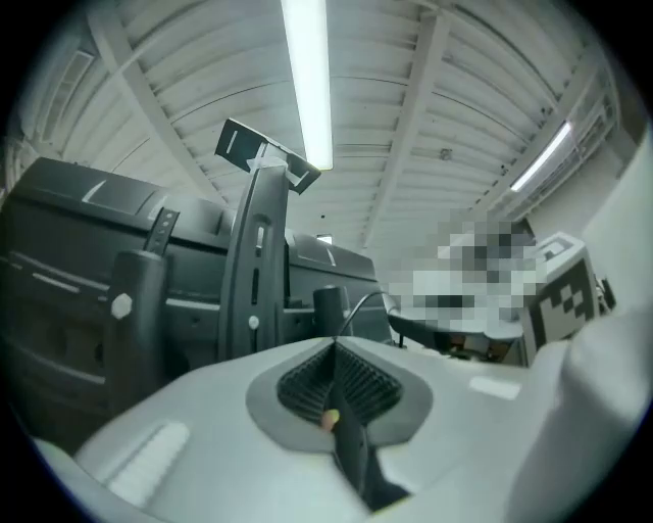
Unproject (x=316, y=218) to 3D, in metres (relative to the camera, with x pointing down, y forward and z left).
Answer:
(-0.648, 2.258, 0.180)

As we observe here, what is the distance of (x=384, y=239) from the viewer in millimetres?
3074

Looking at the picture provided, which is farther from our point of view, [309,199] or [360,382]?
[309,199]

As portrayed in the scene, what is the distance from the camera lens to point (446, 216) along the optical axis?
239.4cm

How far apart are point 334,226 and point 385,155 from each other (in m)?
1.349

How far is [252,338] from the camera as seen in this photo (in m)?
0.144

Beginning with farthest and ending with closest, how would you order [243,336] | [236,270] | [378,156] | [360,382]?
1. [378,156]
2. [236,270]
3. [243,336]
4. [360,382]

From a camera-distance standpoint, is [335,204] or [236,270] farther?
[335,204]

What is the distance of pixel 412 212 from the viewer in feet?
7.494

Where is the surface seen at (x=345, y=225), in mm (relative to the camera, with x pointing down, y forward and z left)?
(-596, 2497, -274)

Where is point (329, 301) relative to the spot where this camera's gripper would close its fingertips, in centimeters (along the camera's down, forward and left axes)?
(-0.1, 8.4, 0.8)

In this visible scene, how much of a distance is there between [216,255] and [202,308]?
13.6cm

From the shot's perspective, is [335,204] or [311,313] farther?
[335,204]

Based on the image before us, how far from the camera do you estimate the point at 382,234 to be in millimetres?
2871

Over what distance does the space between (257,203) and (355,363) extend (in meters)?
0.224

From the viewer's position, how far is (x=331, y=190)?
1.776 m

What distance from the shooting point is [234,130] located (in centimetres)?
23.3

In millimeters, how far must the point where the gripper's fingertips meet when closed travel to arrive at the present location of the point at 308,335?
106

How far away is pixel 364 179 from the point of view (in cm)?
163.7

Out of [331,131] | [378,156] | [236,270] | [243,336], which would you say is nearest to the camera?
[243,336]

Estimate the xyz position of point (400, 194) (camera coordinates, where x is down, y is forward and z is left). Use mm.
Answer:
(-904, 1884, -970)

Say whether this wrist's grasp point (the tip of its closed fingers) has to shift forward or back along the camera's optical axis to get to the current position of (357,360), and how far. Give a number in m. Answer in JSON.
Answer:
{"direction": "back", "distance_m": 0.031}

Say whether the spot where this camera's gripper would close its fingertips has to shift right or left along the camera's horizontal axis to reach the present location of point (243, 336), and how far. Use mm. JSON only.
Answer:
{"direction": "left", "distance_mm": 97}

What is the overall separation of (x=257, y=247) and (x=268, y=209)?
0.064m

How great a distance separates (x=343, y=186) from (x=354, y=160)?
360mm

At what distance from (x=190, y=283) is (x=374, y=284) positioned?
0.553 m

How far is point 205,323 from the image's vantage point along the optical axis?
0.400ft
